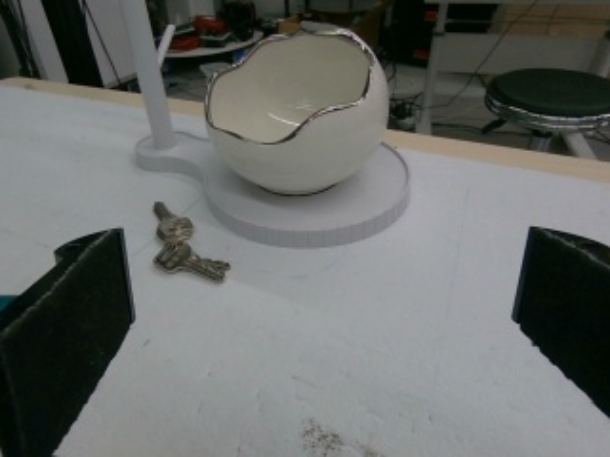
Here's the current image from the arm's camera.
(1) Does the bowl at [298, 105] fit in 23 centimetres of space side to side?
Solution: Yes
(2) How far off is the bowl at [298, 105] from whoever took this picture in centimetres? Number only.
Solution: 34.9
